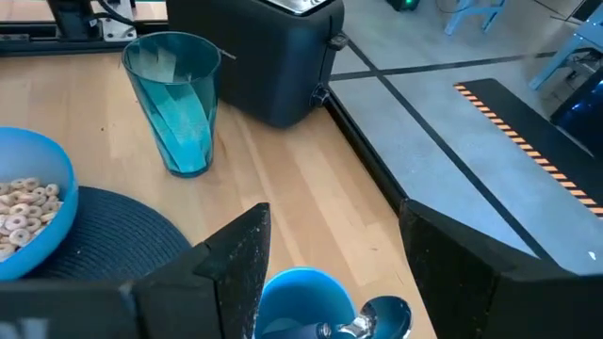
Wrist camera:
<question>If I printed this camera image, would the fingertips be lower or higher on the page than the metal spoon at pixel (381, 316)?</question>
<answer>Higher</answer>
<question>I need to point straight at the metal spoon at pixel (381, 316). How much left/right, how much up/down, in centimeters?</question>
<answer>Right by 4.2 cm / down by 10.7 cm</answer>
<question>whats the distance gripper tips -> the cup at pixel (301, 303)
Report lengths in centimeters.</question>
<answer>19.2 cm</answer>
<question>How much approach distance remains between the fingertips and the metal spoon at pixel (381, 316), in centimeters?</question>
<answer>5.7 cm</answer>
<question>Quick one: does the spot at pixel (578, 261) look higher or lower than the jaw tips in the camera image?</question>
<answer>Lower</answer>
